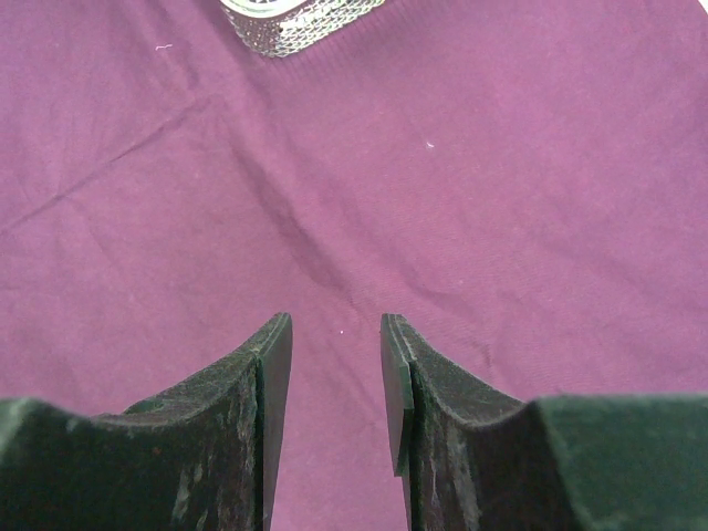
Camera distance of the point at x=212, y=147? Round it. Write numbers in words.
twenty-seven centimetres

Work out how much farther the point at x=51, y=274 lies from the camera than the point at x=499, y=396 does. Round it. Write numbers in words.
nineteen centimetres

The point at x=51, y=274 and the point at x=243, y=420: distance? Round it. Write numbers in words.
twenty-five centimetres

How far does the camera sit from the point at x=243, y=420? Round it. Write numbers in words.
eight centimetres

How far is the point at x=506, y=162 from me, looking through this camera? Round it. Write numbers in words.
twenty-eight centimetres

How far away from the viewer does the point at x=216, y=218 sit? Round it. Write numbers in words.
twenty-seven centimetres

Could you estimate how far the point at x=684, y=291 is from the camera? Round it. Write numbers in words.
twenty-nine centimetres

